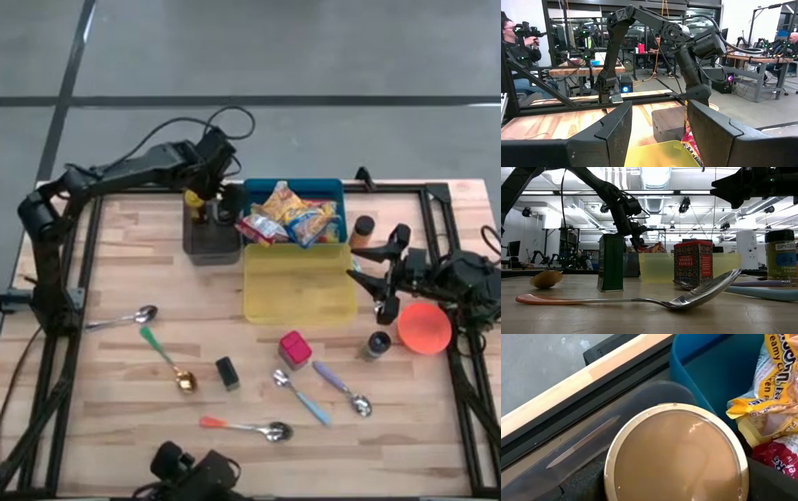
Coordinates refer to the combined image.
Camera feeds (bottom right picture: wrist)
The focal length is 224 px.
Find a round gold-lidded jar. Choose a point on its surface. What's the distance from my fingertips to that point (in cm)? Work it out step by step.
Where the fingertips would meet: pixel (671, 465), depth ~ 11.0 cm
Round gold-lidded jar: pixel (677, 475), depth ~ 8.8 cm
Ahead = object depth - fingertip depth = 8.8 - 11.0 = -2.2 cm
Right of the fingertips ~ 0.0 cm
Down from the fingertips ~ 0.0 cm
Straight-line distance = sqrt(ahead**2 + right**2 + down**2) = sqrt((-2.2)**2 + 0.0**2 + 0.0**2) = 2.2 cm
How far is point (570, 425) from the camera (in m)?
0.19
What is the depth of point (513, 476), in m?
0.19
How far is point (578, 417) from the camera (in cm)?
19.3
